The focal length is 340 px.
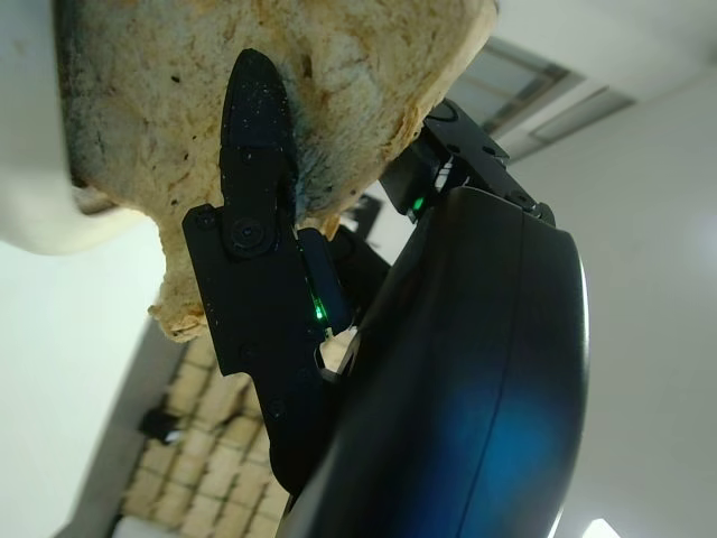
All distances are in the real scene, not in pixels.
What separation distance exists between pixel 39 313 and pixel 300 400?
39.2 centimetres

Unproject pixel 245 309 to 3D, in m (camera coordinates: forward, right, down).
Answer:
(0.074, -0.023, 0.010)

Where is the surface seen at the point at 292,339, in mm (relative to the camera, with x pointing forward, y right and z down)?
(73, -12, 16)

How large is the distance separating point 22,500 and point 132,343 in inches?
8.86

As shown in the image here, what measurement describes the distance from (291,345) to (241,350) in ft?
0.035

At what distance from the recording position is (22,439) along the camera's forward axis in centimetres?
36.6

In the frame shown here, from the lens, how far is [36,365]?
348 millimetres

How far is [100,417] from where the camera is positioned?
1.714 feet

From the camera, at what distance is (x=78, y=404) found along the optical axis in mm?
450

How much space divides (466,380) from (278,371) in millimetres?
38

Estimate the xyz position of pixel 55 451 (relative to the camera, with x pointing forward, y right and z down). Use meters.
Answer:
(0.435, -0.389, 0.246)

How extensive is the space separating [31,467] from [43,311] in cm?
23.0

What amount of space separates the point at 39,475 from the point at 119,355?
0.169 metres

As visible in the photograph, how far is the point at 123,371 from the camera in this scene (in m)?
0.539

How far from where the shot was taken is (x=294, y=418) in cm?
7.0

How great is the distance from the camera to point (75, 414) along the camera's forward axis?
0.453 meters

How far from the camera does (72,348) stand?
1.294 feet

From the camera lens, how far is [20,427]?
14.04 inches
